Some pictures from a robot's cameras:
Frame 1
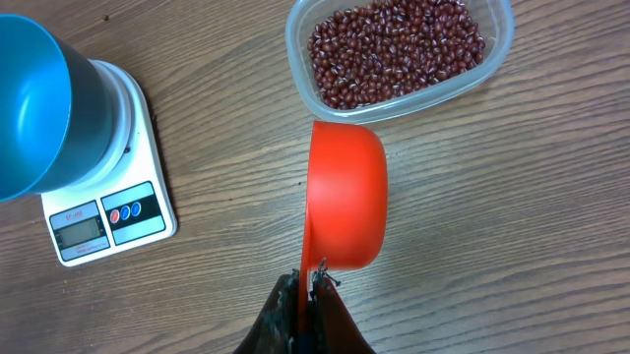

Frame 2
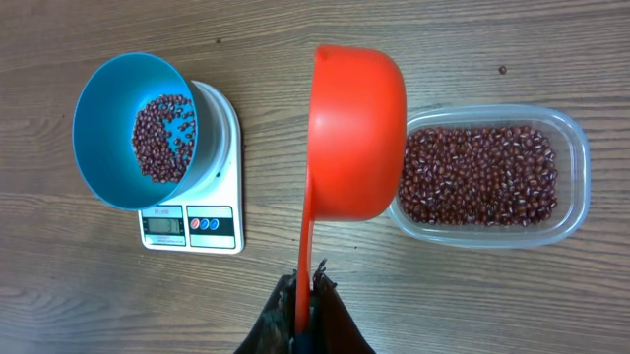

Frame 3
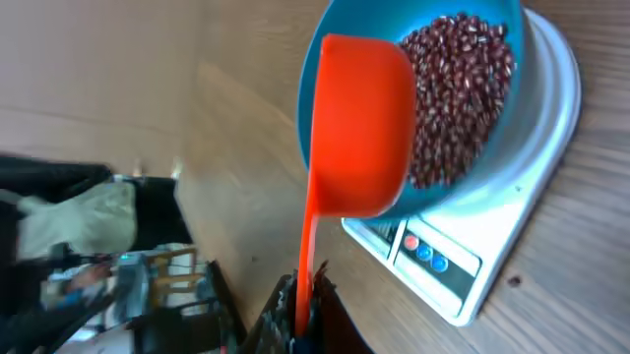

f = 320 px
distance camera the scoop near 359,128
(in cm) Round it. ~9 centimeters
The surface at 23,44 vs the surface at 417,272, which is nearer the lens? The surface at 417,272
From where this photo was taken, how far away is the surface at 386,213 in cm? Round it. ~20 centimeters
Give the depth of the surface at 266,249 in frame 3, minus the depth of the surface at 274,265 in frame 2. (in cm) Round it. 11 centimeters
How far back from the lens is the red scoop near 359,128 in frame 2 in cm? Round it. ~9 centimeters
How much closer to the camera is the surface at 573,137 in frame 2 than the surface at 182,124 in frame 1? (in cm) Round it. 10 centimeters
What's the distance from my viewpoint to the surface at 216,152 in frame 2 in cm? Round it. ~37 centimeters
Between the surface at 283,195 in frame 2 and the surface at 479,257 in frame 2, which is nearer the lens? The surface at 479,257 in frame 2
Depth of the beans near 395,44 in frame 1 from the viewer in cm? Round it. ~27 centimeters
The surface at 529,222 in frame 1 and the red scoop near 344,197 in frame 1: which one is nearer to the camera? The red scoop near 344,197 in frame 1
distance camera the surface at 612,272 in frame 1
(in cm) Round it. ~25 centimeters
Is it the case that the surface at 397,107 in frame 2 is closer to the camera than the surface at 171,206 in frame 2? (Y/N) Y
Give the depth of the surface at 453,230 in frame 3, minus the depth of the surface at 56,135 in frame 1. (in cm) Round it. -11 centimeters
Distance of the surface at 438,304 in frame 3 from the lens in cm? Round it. ~25 centimeters
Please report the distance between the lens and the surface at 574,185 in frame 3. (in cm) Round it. ~19 centimeters
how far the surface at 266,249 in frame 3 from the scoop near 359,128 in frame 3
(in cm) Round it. ~44 centimeters
